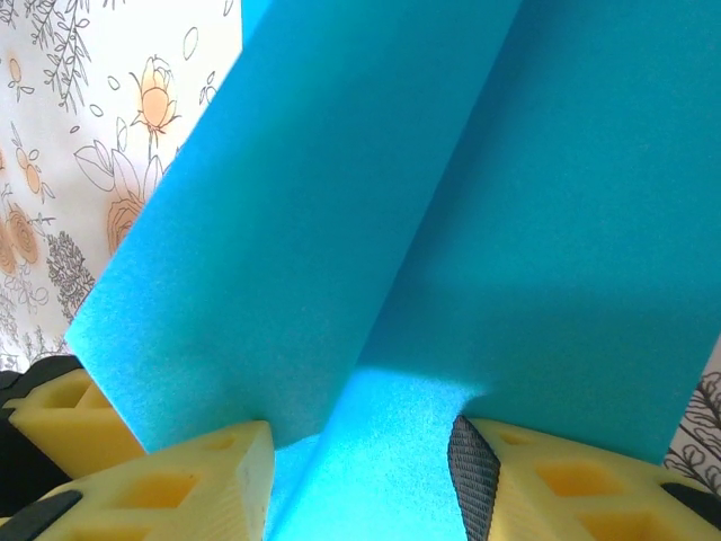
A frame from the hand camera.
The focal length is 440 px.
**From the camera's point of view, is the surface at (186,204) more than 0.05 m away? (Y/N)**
Y

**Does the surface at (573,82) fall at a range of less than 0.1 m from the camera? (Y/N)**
Y

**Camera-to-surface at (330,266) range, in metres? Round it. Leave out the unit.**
0.07

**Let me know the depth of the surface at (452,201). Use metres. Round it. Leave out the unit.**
0.07

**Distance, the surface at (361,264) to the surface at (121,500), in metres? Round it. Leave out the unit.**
0.05

